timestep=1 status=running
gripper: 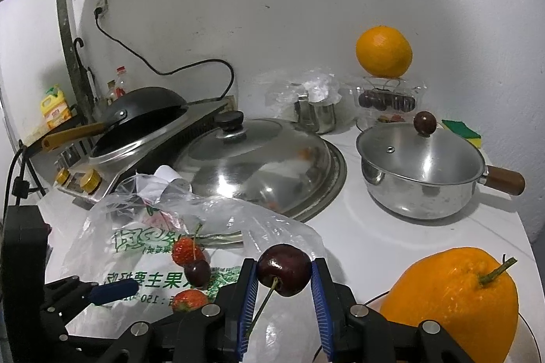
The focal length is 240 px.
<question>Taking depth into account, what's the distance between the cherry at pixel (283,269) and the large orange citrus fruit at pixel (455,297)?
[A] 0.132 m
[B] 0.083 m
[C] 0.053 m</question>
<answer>B</answer>
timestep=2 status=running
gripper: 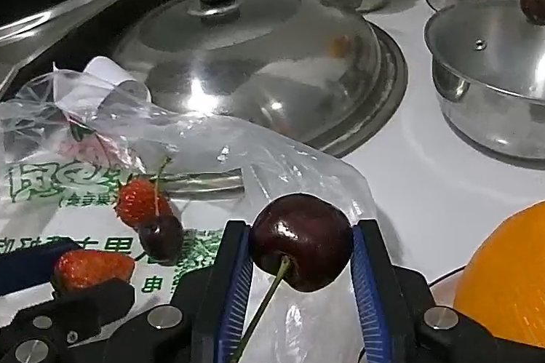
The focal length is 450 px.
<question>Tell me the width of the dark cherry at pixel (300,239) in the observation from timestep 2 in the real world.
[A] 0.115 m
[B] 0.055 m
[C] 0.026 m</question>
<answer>C</answer>
